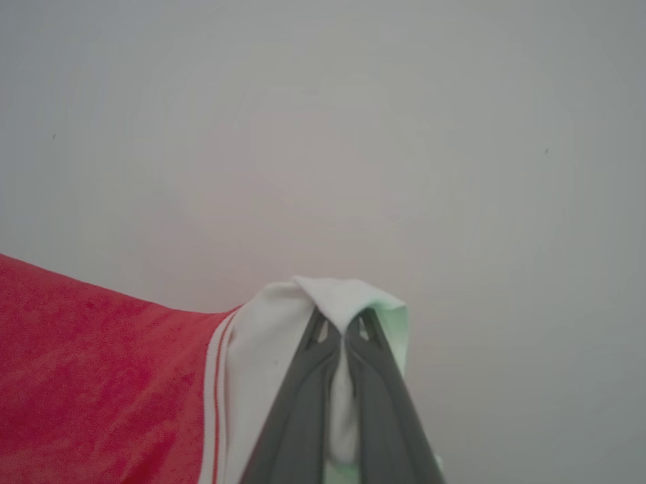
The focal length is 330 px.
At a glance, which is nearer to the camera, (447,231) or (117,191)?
(447,231)

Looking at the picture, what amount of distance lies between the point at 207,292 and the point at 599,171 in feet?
1.43

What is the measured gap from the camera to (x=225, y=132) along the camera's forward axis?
1.154 feet

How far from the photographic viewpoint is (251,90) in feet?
1.10

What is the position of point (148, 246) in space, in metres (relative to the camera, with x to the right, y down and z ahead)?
(-0.219, 0.006, 0.429)

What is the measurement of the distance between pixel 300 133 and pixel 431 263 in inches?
7.32

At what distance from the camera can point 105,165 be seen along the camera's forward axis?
0.40 meters

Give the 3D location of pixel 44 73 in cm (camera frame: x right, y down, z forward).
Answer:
(-32.1, -19.5, 38.5)

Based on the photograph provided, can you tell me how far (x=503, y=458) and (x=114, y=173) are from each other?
558mm

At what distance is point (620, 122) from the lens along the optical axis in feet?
0.91

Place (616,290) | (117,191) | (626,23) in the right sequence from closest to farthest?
(626,23) < (616,290) < (117,191)

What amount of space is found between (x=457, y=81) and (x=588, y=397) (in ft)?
1.14

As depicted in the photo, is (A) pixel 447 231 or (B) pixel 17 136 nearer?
(A) pixel 447 231

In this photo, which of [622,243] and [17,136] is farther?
[17,136]

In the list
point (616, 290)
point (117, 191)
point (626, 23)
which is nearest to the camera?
point (626, 23)

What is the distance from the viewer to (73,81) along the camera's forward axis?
378mm

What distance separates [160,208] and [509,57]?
0.41 m

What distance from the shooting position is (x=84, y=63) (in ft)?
1.22

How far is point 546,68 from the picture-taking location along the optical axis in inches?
11.23

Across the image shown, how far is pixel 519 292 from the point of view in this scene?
328mm

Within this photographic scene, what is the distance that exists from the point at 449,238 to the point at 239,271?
0.793 feet

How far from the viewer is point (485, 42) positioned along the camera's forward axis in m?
0.29

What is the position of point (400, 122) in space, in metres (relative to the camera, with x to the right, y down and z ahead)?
(0.073, -0.113, 0.313)
